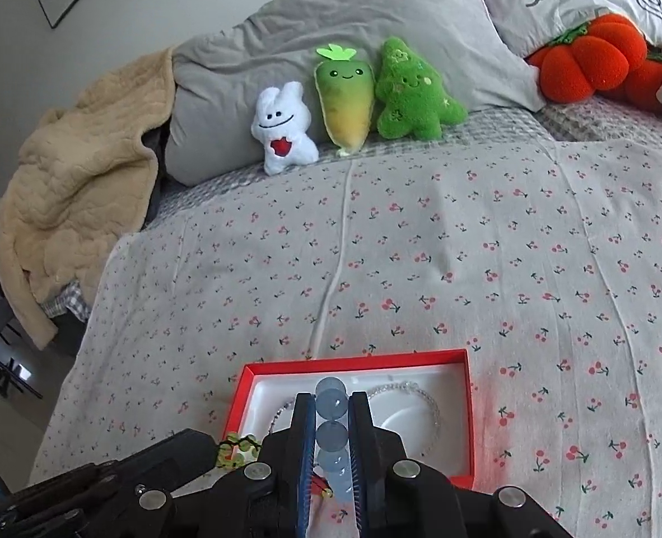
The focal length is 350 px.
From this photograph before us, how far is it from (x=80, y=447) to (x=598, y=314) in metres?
0.641

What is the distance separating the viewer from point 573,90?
52.1 cm

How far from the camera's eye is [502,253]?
0.340m

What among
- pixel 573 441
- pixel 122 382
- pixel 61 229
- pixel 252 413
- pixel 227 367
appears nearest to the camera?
pixel 573 441

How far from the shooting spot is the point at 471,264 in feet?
1.123

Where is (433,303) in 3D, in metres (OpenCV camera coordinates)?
(0.096, 0.031, 0.312)

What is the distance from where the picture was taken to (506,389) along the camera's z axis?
237 millimetres

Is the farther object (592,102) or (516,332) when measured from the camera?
(592,102)

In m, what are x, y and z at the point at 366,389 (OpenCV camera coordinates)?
(0.026, 0.090, 0.247)

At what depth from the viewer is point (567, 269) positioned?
0.298 metres

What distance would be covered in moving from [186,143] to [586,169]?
85.3 centimetres

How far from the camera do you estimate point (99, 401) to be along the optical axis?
0.395 meters

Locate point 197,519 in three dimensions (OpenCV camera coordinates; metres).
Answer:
(-0.030, 0.053, 0.056)

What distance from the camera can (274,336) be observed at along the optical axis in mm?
362

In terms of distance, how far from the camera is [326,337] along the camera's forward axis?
1.110 feet

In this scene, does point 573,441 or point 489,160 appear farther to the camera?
point 489,160

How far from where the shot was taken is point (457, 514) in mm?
55

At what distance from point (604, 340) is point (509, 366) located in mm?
94

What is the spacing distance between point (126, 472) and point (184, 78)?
102.0 centimetres

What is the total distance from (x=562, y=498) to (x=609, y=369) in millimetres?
115

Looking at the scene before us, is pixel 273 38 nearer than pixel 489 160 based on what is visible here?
No

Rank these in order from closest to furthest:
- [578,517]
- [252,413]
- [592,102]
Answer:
[578,517], [252,413], [592,102]

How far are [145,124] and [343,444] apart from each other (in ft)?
3.114
